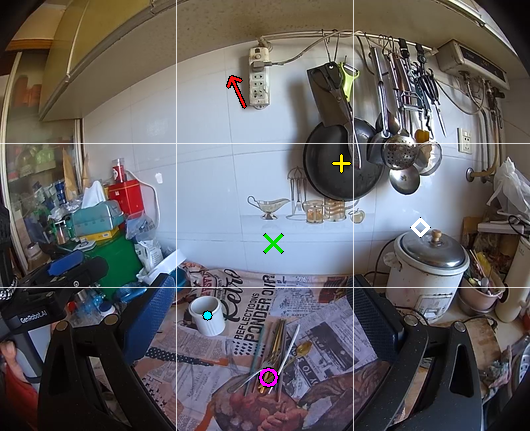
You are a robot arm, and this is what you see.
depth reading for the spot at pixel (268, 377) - 14.2 in
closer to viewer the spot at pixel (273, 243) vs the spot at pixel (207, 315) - the spot at pixel (207, 315)
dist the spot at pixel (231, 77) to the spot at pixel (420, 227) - 30.9 in
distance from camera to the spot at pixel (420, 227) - 21.1 in
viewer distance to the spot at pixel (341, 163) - 18.7 in
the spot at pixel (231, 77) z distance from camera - 20.6 in
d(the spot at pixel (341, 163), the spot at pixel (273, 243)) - 13.4 in
